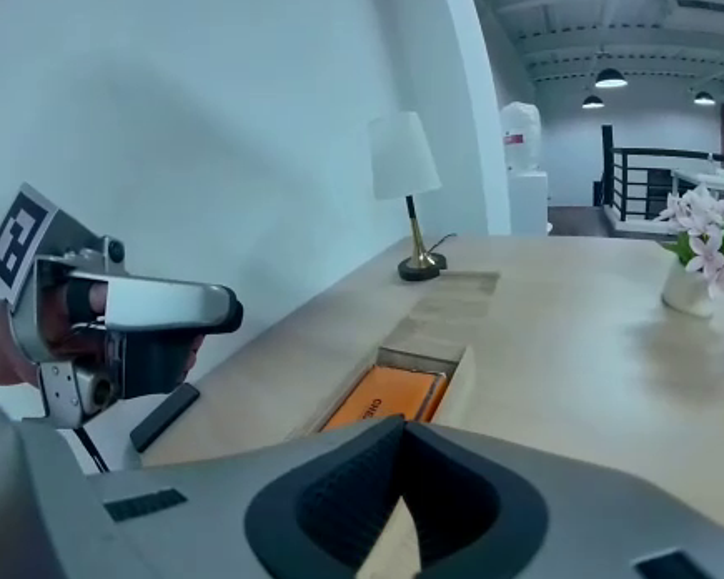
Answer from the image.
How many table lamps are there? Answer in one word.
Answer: One
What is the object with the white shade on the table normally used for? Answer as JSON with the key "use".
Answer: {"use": "giving light"}
Between the surface at (624,198) and the surface at (581,200), how much farther out is the latter (m)? Roughly is fine.
Answer: I'd say 1.70 m.
The surface at (618,242) or the surface at (515,440): which one is nearer the camera?
Answer: Should be the surface at (515,440).
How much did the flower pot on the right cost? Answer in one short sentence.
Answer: I can't tell its price from the photo.
